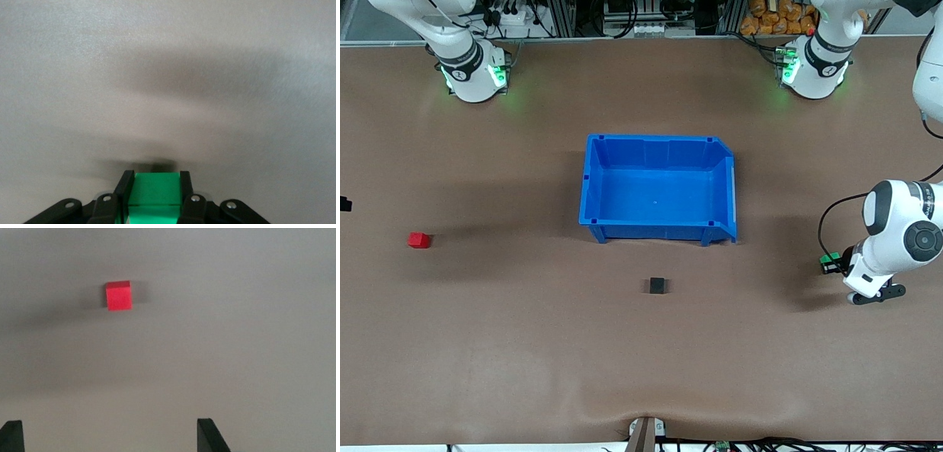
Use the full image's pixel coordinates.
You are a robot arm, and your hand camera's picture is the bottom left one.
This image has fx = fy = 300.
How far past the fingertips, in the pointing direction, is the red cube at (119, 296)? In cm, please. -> 27.2 cm along the approach axis.
